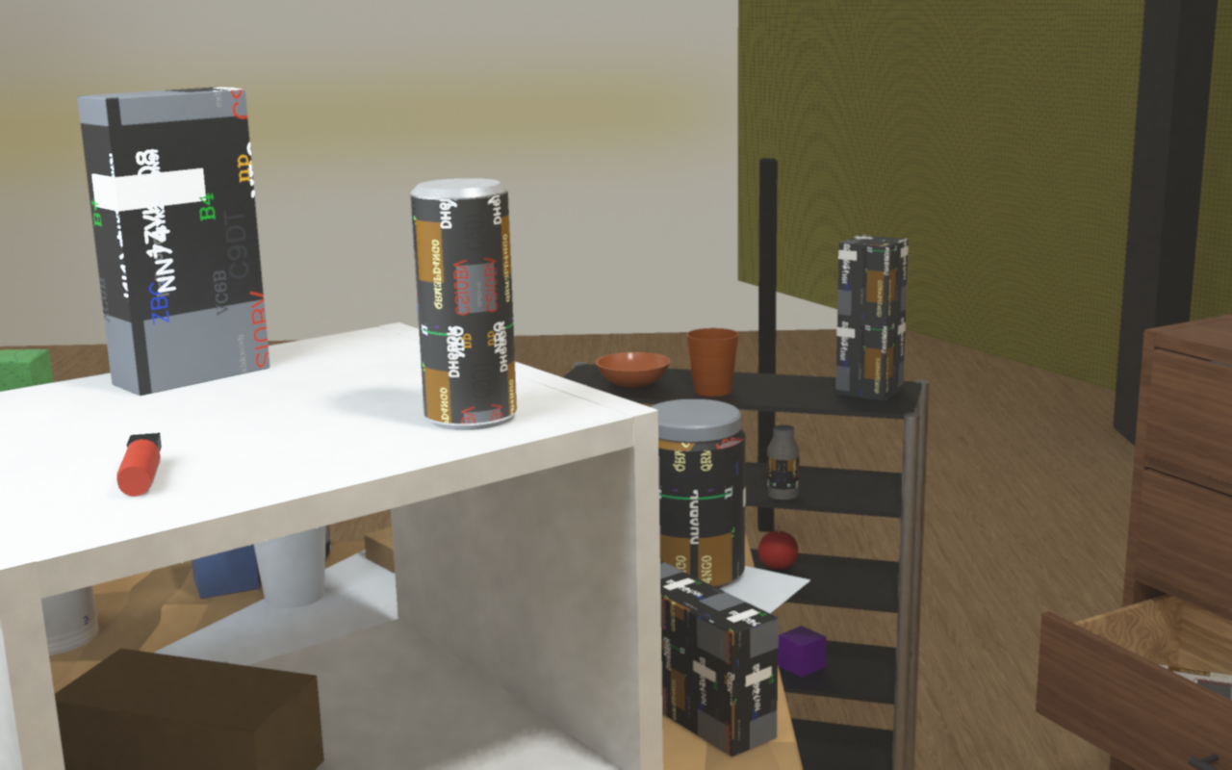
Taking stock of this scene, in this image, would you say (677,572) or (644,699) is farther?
(677,572)

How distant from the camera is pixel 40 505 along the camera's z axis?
684 mm

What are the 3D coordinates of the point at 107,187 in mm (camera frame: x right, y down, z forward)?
(-303, -118, 843)

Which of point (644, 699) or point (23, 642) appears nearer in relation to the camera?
point (23, 642)

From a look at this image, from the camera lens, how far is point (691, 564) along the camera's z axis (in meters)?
1.17

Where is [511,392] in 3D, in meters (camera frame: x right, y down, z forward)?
(-0.059, 0.004, 0.795)

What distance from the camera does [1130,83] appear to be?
4413 millimetres

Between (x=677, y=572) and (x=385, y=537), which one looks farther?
(x=385, y=537)

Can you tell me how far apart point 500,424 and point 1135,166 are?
11.923ft

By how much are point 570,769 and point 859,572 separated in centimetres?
132.1

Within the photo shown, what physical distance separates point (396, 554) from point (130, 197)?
0.36m

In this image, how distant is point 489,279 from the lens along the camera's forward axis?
0.77 m

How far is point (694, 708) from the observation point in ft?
3.12

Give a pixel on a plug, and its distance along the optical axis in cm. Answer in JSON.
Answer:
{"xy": [140, 463], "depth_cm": 69.0}

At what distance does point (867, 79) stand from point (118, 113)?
4.97 metres

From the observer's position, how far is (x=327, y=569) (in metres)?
1.25

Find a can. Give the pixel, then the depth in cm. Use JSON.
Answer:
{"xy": [464, 302], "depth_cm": 76.4}

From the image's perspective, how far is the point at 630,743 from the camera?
869mm

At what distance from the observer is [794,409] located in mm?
1980
